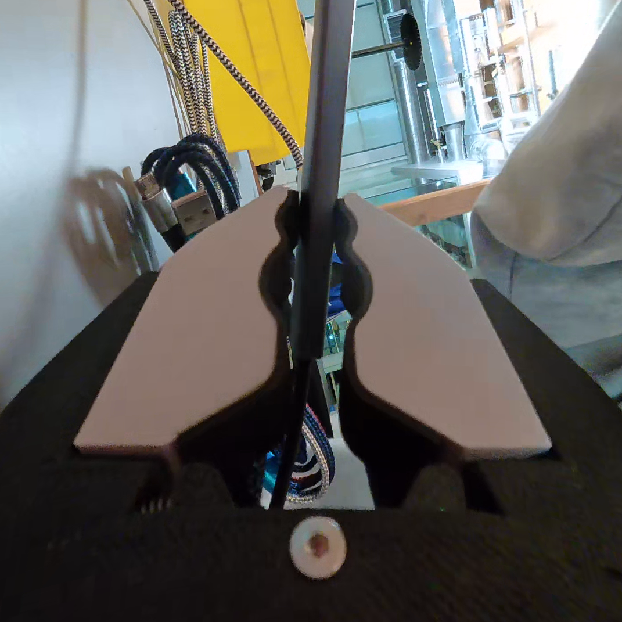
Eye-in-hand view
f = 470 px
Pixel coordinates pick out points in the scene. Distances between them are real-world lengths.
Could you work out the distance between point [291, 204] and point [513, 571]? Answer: roughly 8.5 centimetres
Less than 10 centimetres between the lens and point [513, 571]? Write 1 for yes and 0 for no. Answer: 1
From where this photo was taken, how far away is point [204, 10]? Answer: roughly 39.4 centimetres
